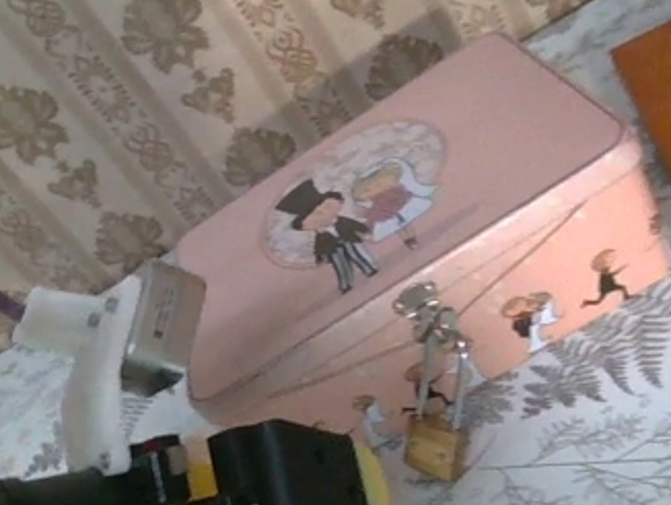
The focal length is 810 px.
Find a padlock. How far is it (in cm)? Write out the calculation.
Position in the image: (437, 440)
Edges: (435, 476), (442, 326)
Size in the image = sqrt((442 - 435)**2 + (476 - 326)**2) = 150 px
Real size ~ 7.2 cm
Distance = focal length * real size / size in the image = 810 * 7.2 / 150 = 38.9 cm
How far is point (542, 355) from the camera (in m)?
0.41
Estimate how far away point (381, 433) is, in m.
0.42
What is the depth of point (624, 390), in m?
0.37
